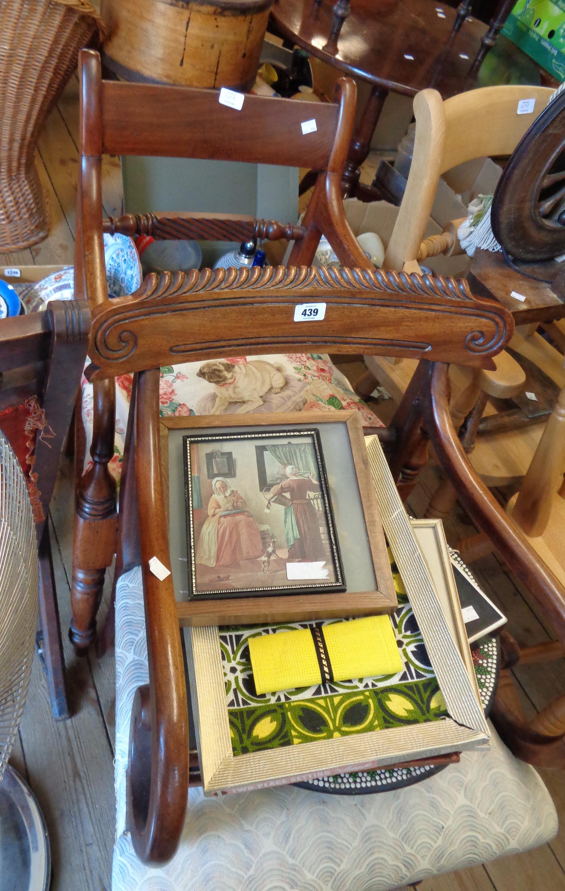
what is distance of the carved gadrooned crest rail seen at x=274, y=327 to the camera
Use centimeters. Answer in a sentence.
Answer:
The camera sees the carved gadrooned crest rail seen at x=274, y=327 at a depth of 100.5 centimeters.
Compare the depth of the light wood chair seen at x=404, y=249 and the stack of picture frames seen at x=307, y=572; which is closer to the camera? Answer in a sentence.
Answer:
Comparing the light wood chair seen at x=404, y=249 with the stack of picture frames seen at x=307, y=572, the nearer to the camera is the stack of picture frames.
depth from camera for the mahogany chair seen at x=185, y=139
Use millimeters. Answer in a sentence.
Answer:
The distance between the lens and the mahogany chair seen at x=185, y=139 is 1314 millimeters.
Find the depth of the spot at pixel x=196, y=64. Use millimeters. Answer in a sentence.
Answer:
From the viewpoint of this photo, the spot at pixel x=196, y=64 is 1870 millimeters away.
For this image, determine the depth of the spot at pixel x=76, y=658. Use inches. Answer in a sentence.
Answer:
The estimated depth of the spot at pixel x=76, y=658 from the camera is 60.8 inches.
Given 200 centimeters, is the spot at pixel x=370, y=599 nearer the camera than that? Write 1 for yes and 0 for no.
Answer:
1
